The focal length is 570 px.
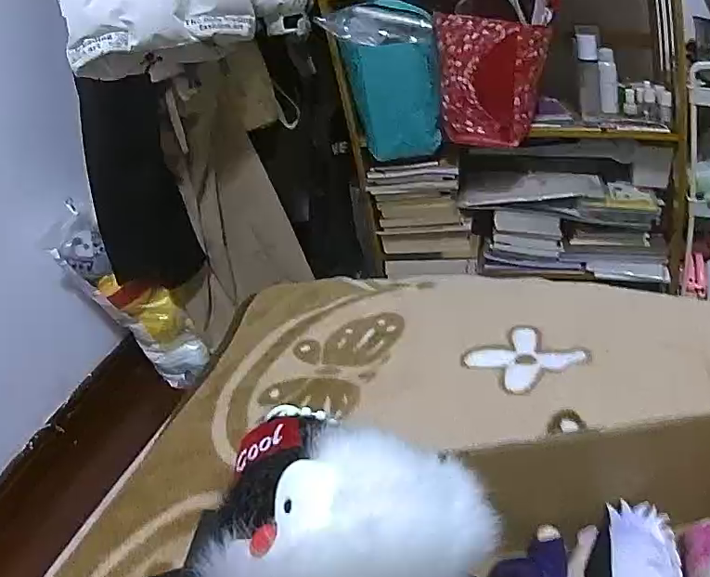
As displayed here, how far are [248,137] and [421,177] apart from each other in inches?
14.28

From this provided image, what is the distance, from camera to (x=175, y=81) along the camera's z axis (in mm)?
1011

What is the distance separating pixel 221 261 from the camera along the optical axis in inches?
48.15

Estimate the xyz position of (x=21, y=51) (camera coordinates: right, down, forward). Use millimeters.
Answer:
(-701, -548, 1022)

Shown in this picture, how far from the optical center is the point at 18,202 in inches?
41.27

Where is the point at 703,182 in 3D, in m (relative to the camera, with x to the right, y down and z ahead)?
(0.706, -0.240, 0.998)

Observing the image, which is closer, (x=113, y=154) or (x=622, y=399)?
(x=622, y=399)

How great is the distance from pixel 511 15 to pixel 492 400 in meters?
0.773

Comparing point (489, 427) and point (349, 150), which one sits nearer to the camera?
point (489, 427)

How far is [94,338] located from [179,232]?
1.223 ft

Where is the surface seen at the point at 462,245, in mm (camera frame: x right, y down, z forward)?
(234, -96, 1240)

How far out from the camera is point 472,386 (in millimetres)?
485

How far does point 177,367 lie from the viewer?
128.4 cm

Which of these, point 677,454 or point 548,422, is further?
point 548,422

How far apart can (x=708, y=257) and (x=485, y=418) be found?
3.421 ft

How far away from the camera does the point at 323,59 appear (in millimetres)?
1236

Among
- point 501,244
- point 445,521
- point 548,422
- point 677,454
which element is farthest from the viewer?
point 501,244

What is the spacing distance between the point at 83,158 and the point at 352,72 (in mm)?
633

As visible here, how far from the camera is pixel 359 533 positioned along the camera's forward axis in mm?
88

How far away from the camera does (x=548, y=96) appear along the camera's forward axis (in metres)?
1.162

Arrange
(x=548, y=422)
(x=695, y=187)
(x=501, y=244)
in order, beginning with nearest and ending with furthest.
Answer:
(x=548, y=422) → (x=695, y=187) → (x=501, y=244)

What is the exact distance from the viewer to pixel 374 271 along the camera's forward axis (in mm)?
1346

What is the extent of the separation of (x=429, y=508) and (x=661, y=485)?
0.892 ft
